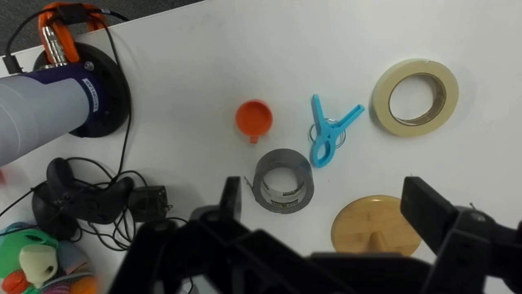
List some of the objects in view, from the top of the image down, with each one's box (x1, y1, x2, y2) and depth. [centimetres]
1. beige masking tape roll: [372, 59, 459, 137]; 44.9 cm
2. blue plastic clamp: [312, 94, 365, 168]; 48.0 cm
3. orange cup: [235, 99, 273, 144]; 47.9 cm
4. gray duct tape roll: [251, 149, 314, 214]; 52.2 cm
5. black game controller: [44, 158, 134, 225]; 53.3 cm
6. round wooden lid: [331, 195, 421, 256]; 55.6 cm

